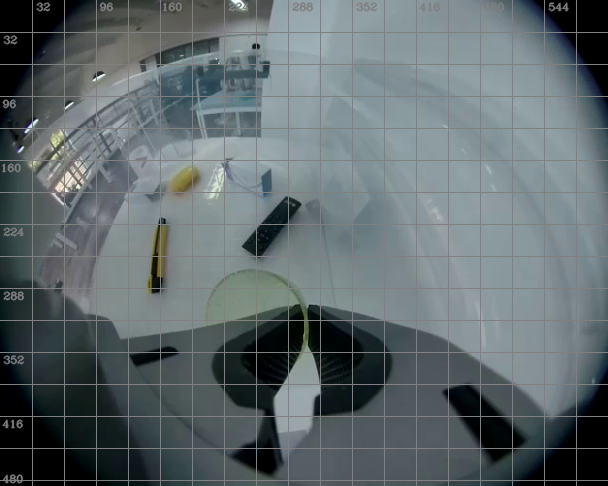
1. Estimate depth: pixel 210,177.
326 millimetres
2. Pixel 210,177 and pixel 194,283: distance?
279 millimetres
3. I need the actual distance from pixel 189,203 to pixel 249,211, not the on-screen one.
156 millimetres
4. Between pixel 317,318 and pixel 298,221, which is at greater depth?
pixel 298,221
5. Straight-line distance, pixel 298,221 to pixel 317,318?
234 millimetres
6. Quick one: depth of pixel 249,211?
297 millimetres
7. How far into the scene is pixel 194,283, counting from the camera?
212 millimetres
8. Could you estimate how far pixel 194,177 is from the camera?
305 millimetres
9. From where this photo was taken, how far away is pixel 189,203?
280 millimetres
